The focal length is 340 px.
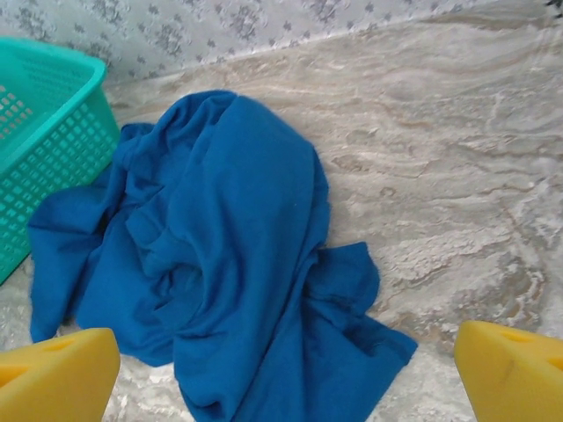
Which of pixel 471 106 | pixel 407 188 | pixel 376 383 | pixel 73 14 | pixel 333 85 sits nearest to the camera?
pixel 376 383

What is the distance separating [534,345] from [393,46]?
44.8cm

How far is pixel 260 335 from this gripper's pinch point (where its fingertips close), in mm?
160

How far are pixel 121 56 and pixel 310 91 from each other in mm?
308

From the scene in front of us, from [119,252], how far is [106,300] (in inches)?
1.69

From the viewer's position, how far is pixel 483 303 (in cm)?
26.3

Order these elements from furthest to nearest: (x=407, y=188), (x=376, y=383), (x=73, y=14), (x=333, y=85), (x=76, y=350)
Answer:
1. (x=73, y=14)
2. (x=333, y=85)
3. (x=407, y=188)
4. (x=376, y=383)
5. (x=76, y=350)

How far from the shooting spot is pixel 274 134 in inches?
12.00

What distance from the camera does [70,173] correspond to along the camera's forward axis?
1.251 ft

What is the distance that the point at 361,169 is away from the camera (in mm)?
352

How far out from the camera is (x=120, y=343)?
0.284 meters

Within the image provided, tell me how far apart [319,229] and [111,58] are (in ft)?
1.488

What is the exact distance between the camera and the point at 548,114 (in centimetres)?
33.7

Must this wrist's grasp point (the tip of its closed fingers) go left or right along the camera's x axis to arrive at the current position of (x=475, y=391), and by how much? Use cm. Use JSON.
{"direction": "right", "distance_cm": 4.8}

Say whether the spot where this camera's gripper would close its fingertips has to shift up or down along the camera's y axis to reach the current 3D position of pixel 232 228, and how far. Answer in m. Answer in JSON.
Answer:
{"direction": "up", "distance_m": 0.023}

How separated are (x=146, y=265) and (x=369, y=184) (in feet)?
0.723

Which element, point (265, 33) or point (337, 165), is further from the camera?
point (265, 33)

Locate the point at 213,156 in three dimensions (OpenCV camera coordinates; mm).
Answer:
(-56, -44, 276)

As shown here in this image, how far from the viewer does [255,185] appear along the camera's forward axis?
0.268 metres

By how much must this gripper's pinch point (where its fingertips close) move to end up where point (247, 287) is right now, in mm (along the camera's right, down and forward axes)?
(-27, 21, 159)

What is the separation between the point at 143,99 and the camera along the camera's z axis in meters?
0.497

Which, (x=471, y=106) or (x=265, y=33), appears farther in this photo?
(x=265, y=33)

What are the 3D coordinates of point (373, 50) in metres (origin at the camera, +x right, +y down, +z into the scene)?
(0.118, -0.210, 0.445)

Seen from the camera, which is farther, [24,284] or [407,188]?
[24,284]

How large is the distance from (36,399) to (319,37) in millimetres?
512

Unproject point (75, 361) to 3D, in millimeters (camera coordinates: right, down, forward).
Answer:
(-47, 34, 77)

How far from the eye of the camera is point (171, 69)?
21.32 inches
